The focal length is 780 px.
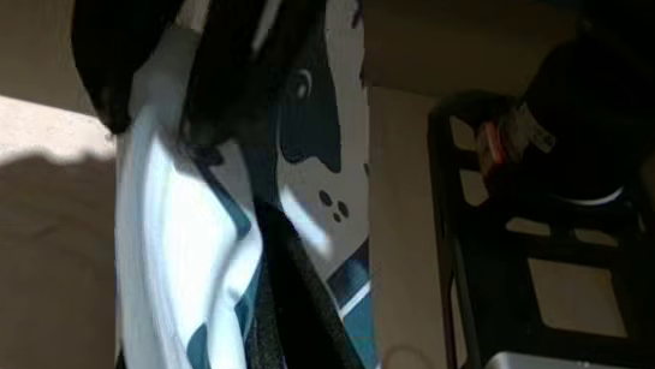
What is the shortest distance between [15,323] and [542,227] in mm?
372

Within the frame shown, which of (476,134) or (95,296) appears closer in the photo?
(95,296)

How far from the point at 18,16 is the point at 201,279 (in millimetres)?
1683

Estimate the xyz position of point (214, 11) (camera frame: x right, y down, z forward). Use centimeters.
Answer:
(-1.3, -2.0, 8.9)

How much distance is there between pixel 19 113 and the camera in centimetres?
33.1

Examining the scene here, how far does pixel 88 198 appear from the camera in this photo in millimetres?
316

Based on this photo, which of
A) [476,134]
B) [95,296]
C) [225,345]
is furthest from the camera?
[476,134]

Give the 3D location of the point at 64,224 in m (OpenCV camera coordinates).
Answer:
(-0.106, 0.016, 0.304)

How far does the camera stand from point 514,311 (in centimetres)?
49.6

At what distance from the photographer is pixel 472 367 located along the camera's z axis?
0.477 meters

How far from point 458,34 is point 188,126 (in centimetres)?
165.9

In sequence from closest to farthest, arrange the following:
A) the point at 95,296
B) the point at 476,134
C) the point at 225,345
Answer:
the point at 225,345 → the point at 95,296 → the point at 476,134

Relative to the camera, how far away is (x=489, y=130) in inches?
21.98

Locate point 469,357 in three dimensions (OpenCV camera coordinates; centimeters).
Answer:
(8.3, 10.5, 49.0)

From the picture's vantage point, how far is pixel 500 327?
1.590ft

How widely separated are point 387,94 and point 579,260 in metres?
1.244

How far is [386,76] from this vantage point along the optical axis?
1.747 m

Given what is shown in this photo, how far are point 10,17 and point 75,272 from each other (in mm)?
1469

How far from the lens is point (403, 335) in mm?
1343

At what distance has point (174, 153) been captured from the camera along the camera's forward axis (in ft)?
0.289

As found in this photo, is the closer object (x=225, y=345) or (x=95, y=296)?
(x=225, y=345)

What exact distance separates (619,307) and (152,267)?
48.9 cm
